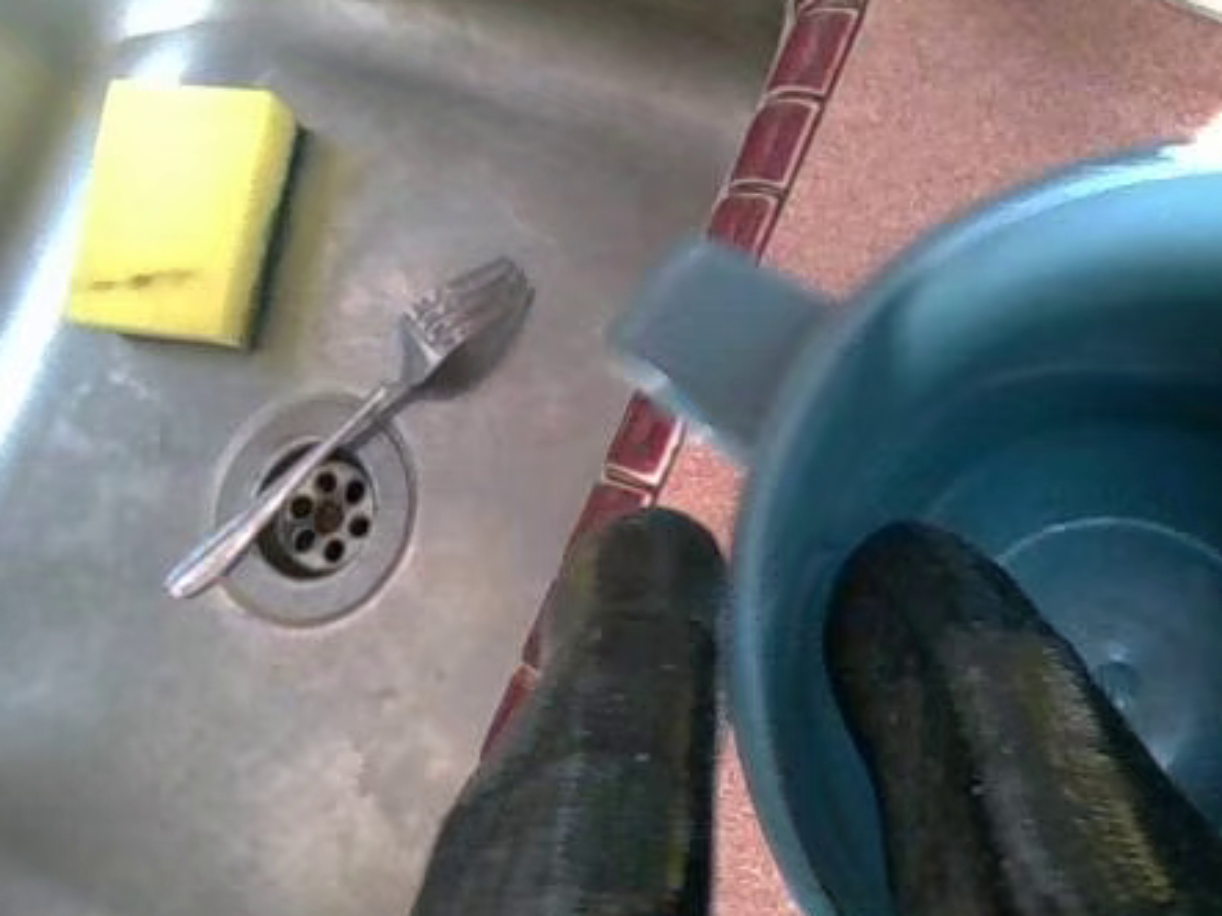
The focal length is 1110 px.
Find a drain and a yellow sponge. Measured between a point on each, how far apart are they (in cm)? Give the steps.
Drain: pixel (332, 550), depth ≈ 39.9 cm
Yellow sponge: pixel (188, 158), depth ≈ 40.9 cm
Offset across the image ≈ 15.6 cm
Depth offset = 40.9 - 39.9 = 1.0 cm
Distance = sqrt(offset across the image^2 + depth offset^2) = sqrt(15.6^2 + 1.0^2) = 15.6 cm
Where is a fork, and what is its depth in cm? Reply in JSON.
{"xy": [484, 296], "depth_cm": 39.6}
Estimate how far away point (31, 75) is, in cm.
39.8
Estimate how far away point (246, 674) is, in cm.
39.7
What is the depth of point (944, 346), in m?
0.105
